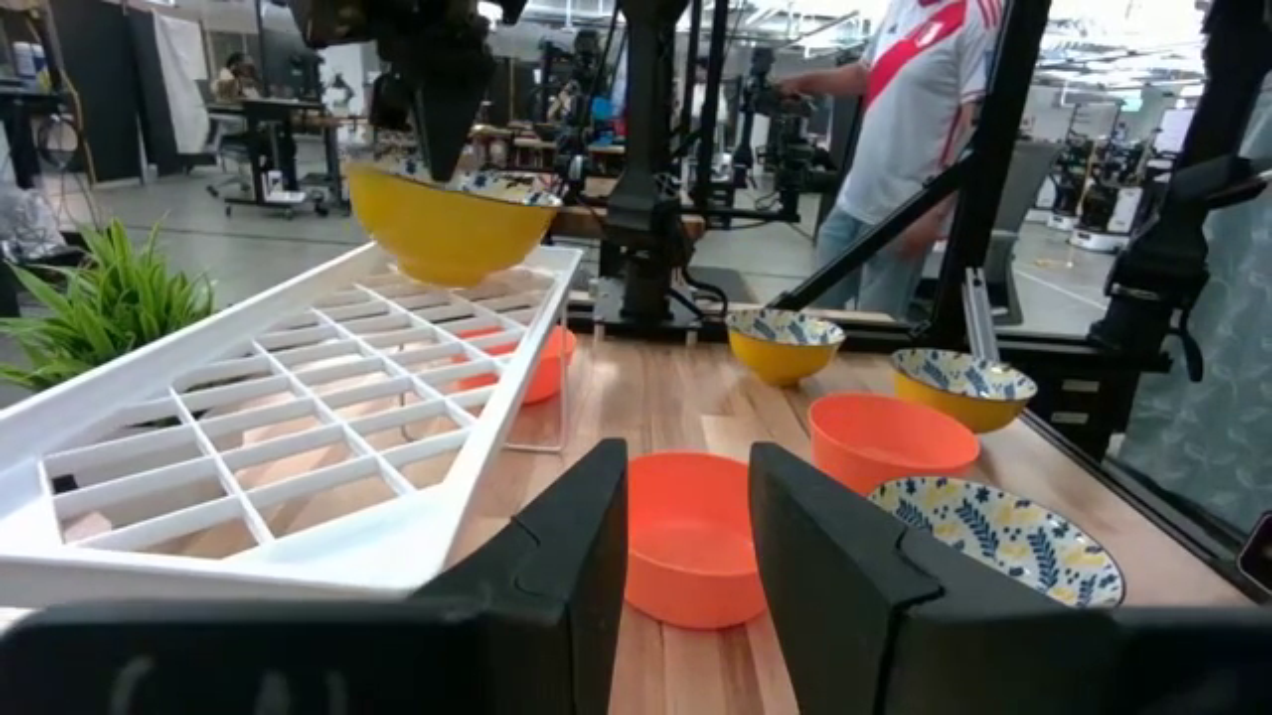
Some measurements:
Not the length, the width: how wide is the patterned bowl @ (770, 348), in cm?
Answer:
The physical width of the patterned bowl @ (770, 348) comes out to 10.2cm.
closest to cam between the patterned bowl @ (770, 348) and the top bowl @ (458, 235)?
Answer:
Of the patterned bowl @ (770, 348) and the top bowl @ (458, 235), the shallower in depth is the top bowl.
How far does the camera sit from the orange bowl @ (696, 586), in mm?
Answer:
The orange bowl @ (696, 586) lies at roughly 314mm from the camera.
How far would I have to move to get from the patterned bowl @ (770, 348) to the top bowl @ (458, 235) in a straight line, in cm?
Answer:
Between the patterned bowl @ (770, 348) and the top bowl @ (458, 235), the distance is 37.2cm.
